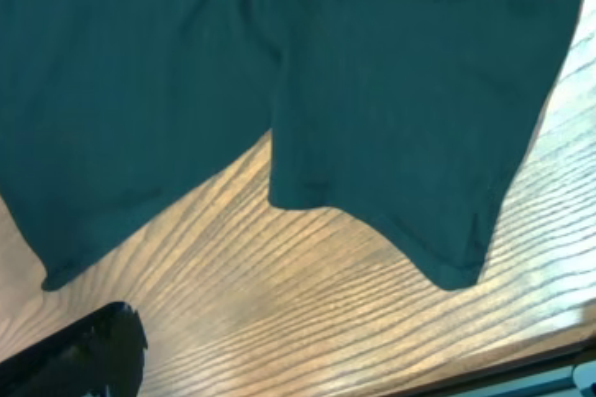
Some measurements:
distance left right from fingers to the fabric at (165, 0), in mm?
146 millimetres to the left
